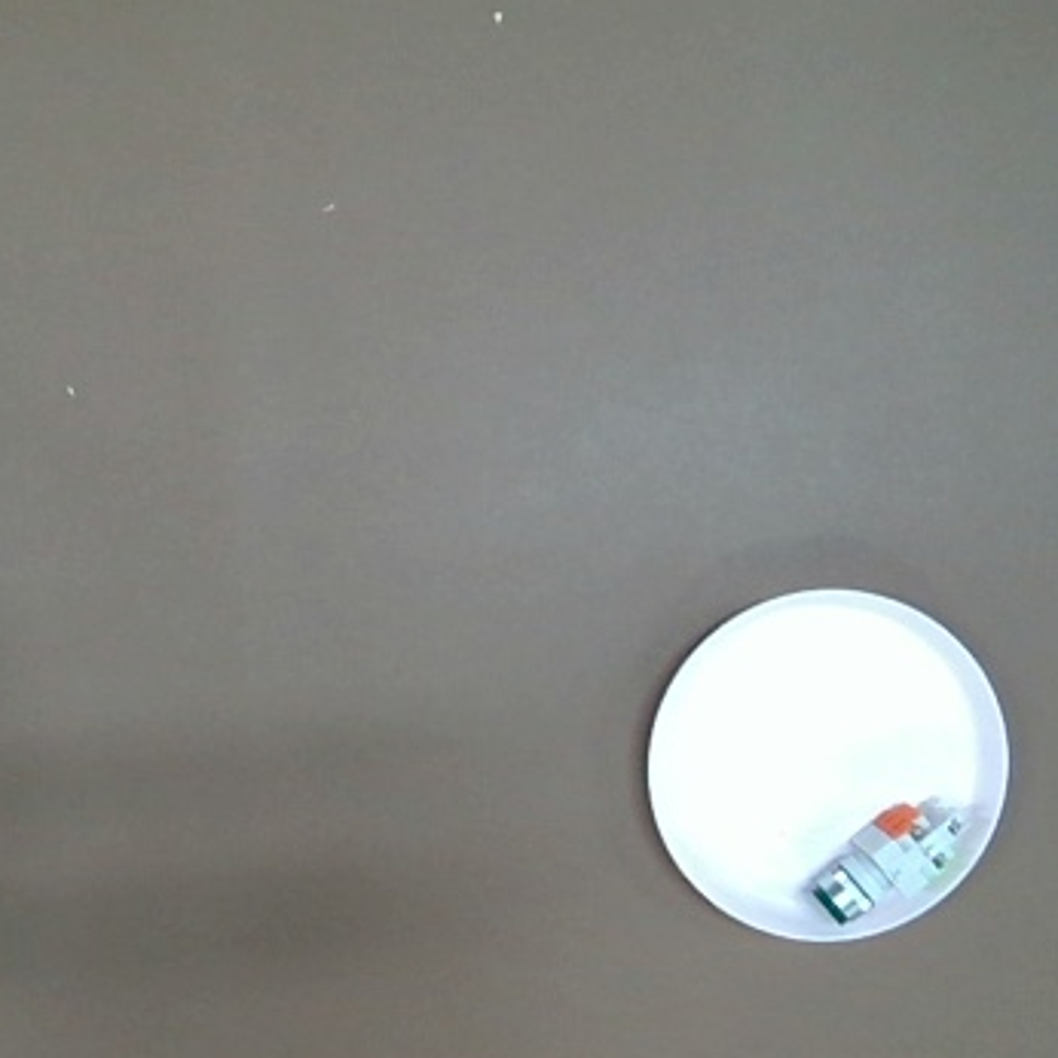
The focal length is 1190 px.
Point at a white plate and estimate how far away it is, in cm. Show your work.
Pixel: (827, 704)
Edges: (649, 765), (1007, 765)
Size in the image = 1007 - 649 = 358 px
Real size ~ 18.4 cm
Distance = focal length * real size / size in the image = 1190 * 18.4 / 358 = 61.2 cm
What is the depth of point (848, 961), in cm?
63.8
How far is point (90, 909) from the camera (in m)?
0.659
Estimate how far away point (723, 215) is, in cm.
60.5
